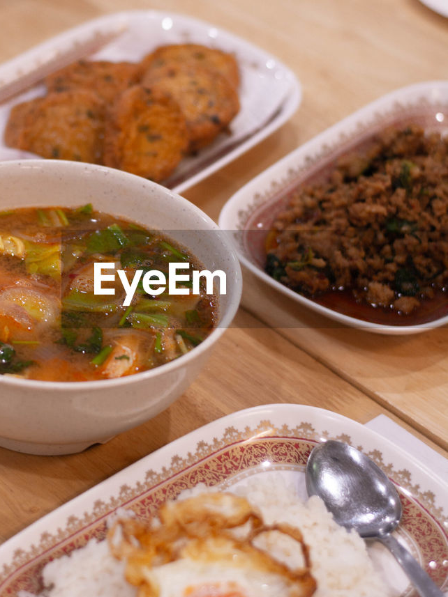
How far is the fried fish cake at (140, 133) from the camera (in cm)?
79.7
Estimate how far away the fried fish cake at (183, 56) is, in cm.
89.7
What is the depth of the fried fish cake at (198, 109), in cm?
85.1
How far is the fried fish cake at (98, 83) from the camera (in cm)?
87.4
